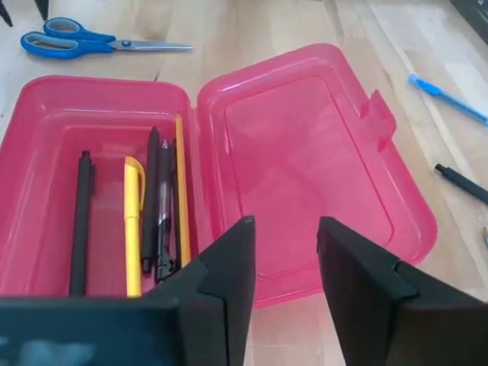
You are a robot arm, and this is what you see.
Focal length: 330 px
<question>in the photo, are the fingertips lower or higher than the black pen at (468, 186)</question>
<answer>In the photo, the fingertips appear lower than the black pen at (468, 186).</answer>
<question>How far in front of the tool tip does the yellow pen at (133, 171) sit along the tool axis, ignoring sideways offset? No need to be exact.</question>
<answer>It's 16 centimetres.</answer>
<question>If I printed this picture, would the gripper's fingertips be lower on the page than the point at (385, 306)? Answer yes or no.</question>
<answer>No.</answer>
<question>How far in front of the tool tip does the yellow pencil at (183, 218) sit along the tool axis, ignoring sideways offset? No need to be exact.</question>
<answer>It's 13 centimetres.</answer>
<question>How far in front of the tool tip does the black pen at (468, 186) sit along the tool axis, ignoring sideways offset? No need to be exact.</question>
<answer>It's 20 centimetres.</answer>
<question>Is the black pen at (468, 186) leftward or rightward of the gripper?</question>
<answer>right</answer>
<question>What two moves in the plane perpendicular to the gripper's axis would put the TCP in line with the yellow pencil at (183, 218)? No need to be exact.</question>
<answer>You'd move 7 centimetres left and 6 centimetres down.</answer>
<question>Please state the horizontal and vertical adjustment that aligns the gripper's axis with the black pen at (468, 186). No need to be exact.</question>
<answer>The gripper should go 19 centimetres right and 6 centimetres down.</answer>
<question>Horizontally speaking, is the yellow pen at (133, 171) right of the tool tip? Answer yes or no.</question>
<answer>No</answer>
